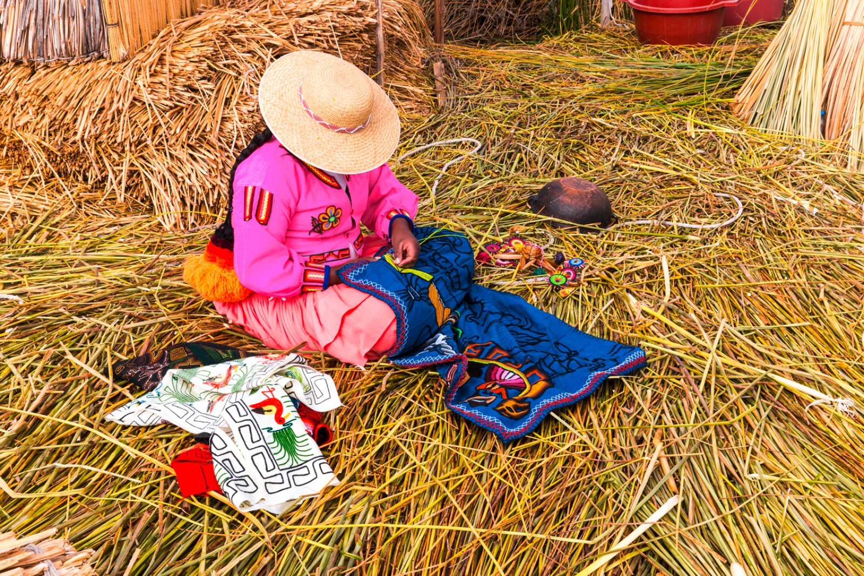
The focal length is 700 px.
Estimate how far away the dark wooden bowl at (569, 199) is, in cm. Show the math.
Edges: (528, 198), (611, 220)
True size ≈ 36.4 cm
Size in pixels = √((611 − 528)² + (220 − 198)²) = 86 px
Depth = focal length × true size / size in pixels = 700 × 36.4 / 86 = 296.3 cm
